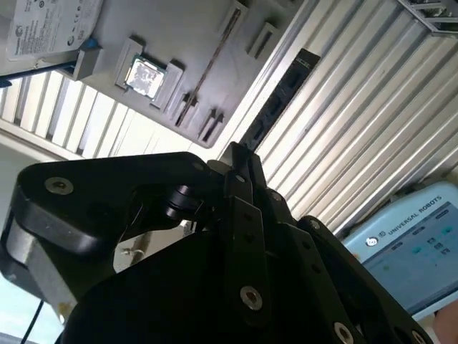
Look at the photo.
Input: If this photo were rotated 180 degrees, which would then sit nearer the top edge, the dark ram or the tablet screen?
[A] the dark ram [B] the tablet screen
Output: [B] the tablet screen
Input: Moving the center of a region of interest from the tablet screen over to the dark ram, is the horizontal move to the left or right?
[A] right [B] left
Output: [B] left
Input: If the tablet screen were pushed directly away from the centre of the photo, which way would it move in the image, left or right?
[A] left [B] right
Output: [B] right
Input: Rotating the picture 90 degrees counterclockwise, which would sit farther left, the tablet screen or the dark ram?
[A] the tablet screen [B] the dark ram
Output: [B] the dark ram
